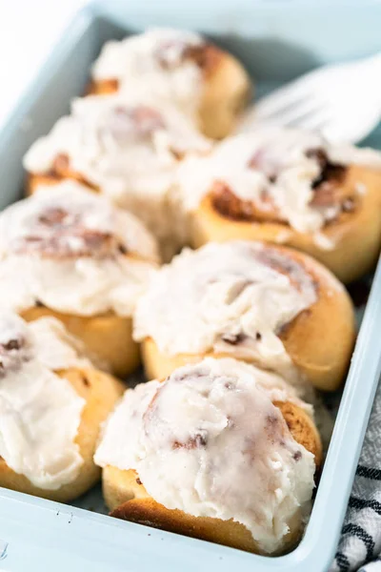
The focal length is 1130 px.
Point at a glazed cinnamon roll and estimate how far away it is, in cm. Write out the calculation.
Pixel: (212, 456)
Opposite edges: (102, 439), (313, 471)
Size in pixels = sqrt((313 - 102)^2 + (471 - 439)^2) = 213 px
Real size: about 7.3 cm
Distance from the camera = focal length * real size / size in pixels = 1130 * 7.3 / 213 = 38.7 cm
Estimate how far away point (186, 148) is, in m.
0.535
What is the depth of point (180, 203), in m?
0.515
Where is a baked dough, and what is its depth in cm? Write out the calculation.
Pixel: (298, 337)
Opposite edges: (144, 359), (353, 319)
Size in pixels = sqrt((353 - 144)^2 + (359 - 319)^2) = 213 px
Real size: about 8.3 cm
Distance from the camera = focal length * real size / size in pixels = 1130 * 8.3 / 213 = 44.0 cm
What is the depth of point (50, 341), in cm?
44.1
